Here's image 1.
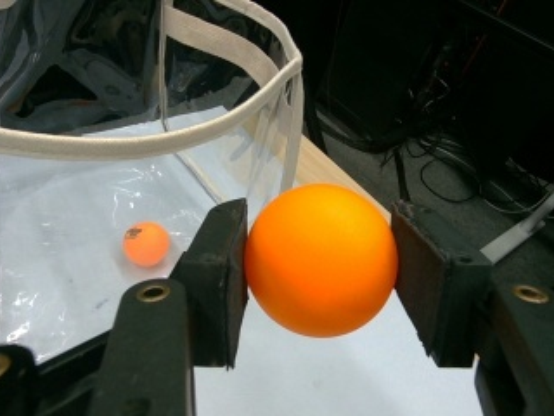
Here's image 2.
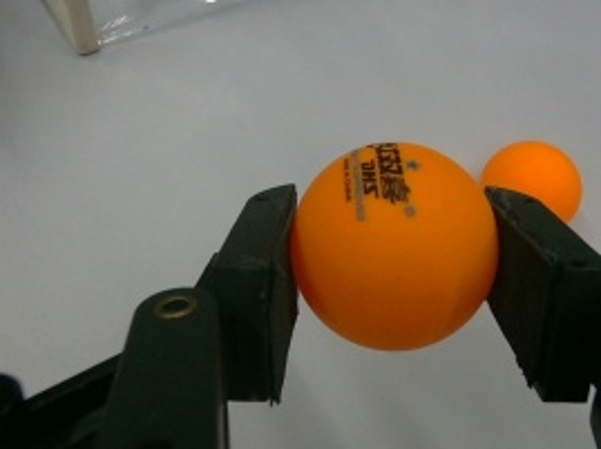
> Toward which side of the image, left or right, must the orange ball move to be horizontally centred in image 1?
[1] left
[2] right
2
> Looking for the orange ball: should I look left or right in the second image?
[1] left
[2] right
2
